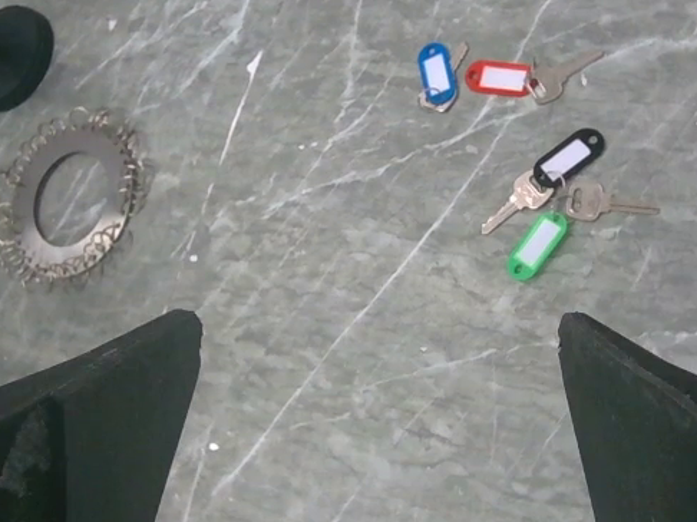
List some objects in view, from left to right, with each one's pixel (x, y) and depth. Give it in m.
- key with blue tag: [438, 66]; 0.440 m
- key with red tag: [482, 76]; 0.426 m
- key with green tag: [548, 230]; 0.386 m
- key with black tag: [561, 164]; 0.394 m

